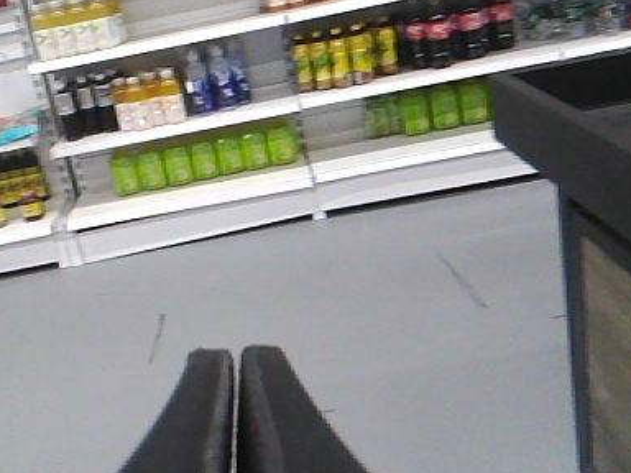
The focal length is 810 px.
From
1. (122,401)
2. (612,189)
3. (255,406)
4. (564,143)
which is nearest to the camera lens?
(255,406)

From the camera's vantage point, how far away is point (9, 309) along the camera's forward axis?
2517mm

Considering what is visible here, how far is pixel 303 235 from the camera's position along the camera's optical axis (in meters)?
2.678

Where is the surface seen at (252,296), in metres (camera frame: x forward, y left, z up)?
(2.356, 0.185, -0.176)

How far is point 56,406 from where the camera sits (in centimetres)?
198.4

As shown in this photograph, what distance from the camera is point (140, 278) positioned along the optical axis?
2.567 m

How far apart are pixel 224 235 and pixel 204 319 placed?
537 mm

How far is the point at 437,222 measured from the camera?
2.693m

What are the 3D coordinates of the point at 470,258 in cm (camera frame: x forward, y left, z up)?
(240.2, -44.0, -6.4)

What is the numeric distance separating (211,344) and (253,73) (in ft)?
3.750

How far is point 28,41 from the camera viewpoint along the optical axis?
2.576 meters

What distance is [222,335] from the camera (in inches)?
86.60

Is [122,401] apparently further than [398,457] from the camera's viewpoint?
Yes

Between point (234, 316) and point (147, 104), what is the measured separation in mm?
842

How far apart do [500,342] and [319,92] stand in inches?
47.20

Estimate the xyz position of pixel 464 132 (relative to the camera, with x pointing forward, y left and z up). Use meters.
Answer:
(3.013, -0.533, 0.379)

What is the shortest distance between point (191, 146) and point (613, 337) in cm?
190.5

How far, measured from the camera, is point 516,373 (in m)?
1.839

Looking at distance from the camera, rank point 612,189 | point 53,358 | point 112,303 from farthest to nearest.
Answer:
point 112,303
point 53,358
point 612,189

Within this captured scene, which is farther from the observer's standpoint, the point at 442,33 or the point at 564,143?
the point at 442,33

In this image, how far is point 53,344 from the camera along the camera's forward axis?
2.273m

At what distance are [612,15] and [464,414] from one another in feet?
5.761

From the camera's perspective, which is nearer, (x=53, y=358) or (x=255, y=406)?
(x=255, y=406)
